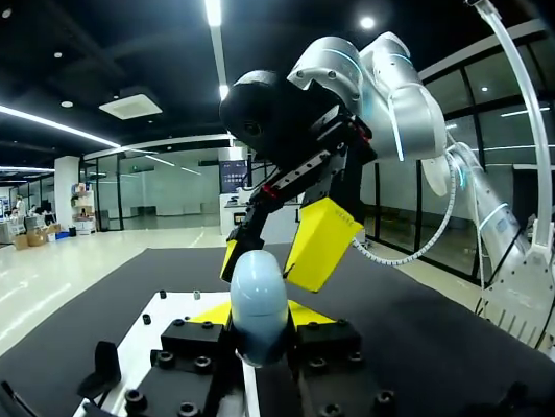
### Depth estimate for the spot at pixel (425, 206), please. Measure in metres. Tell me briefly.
The distance from the camera to the spot at pixel (425, 206) is 2.46 metres.

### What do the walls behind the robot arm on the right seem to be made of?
They seem to be glass panels in dark frames.

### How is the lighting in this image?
The room is lit by bright ceiling lights set against a dark ceiling.

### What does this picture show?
A white robot arm with a black and yellow gripper reaches toward a smooth, pale blue rounded object held by another gripper over a dark table in a large indoor room.

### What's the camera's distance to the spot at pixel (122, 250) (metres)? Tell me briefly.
From the viewpoint of this photo, the spot at pixel (122, 250) is 2.84 metres away.

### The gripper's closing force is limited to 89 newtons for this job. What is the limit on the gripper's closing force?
89 newtons

